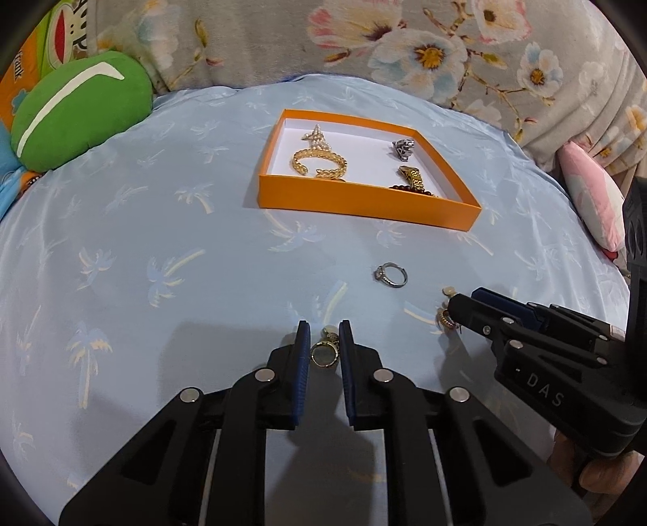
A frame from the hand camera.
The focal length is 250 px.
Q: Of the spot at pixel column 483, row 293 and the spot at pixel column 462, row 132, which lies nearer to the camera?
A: The spot at pixel column 483, row 293 sits closer.
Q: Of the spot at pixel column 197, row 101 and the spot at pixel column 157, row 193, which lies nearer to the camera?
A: The spot at pixel column 157, row 193 sits closer.
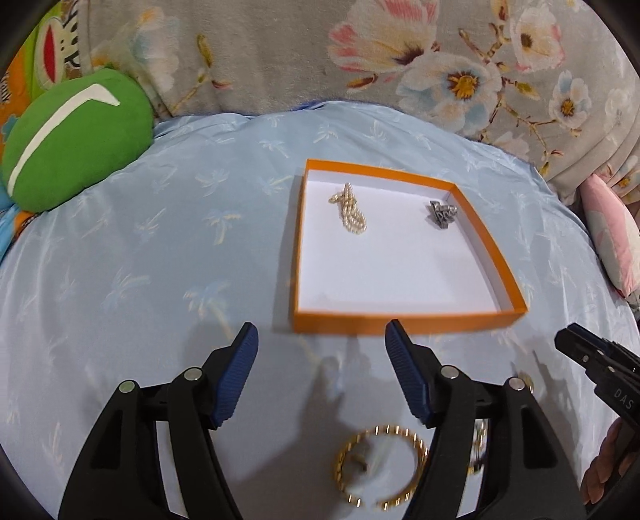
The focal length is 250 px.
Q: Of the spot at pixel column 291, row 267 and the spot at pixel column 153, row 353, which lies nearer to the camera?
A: The spot at pixel column 153, row 353 sits closer.
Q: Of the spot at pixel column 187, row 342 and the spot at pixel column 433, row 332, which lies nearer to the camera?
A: The spot at pixel column 187, row 342 sits closer.
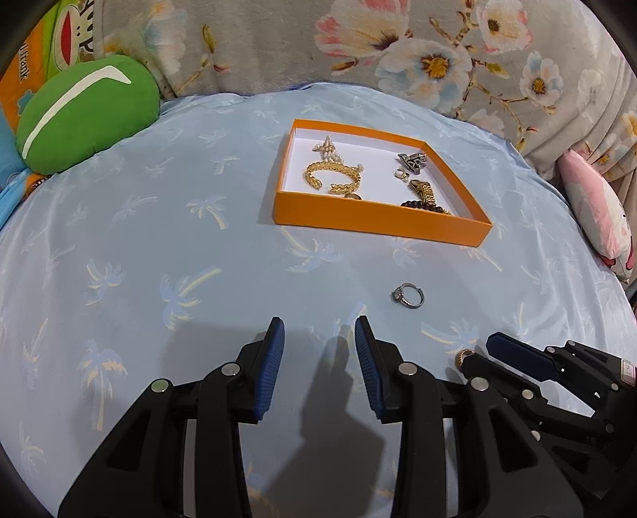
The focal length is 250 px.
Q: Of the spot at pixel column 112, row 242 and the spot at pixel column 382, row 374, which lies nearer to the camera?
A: The spot at pixel column 382, row 374 sits closer.
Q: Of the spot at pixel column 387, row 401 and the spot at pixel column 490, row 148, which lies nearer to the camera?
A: The spot at pixel column 387, row 401 sits closer.
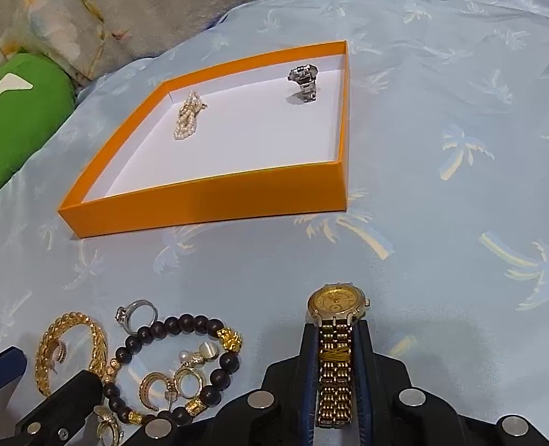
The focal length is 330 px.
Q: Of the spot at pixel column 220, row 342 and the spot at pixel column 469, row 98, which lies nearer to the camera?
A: The spot at pixel column 220, row 342 sits closer.
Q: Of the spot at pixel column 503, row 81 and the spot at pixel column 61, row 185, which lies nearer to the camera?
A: The spot at pixel column 503, row 81 sits closer.
